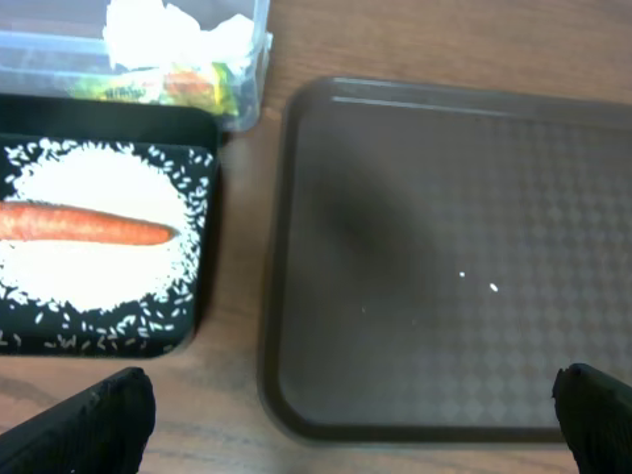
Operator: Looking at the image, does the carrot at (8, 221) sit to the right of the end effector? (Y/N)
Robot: N
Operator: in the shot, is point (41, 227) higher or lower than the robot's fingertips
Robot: higher
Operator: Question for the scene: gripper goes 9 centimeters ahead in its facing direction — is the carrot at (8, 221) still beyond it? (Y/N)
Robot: Y
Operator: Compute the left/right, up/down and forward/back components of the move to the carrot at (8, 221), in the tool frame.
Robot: left by 23.9 centimeters, down by 4.7 centimeters, forward by 19.8 centimeters
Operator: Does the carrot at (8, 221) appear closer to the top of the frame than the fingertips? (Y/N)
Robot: Y
